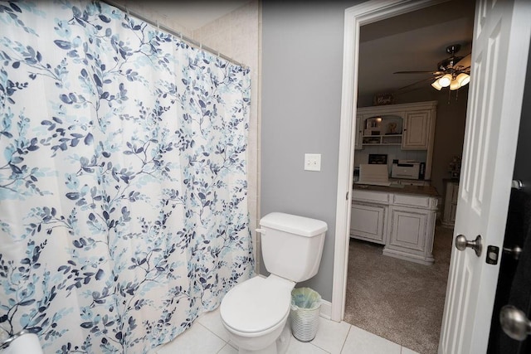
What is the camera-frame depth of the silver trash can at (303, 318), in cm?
134.2
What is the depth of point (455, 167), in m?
3.432
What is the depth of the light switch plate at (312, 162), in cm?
149.6
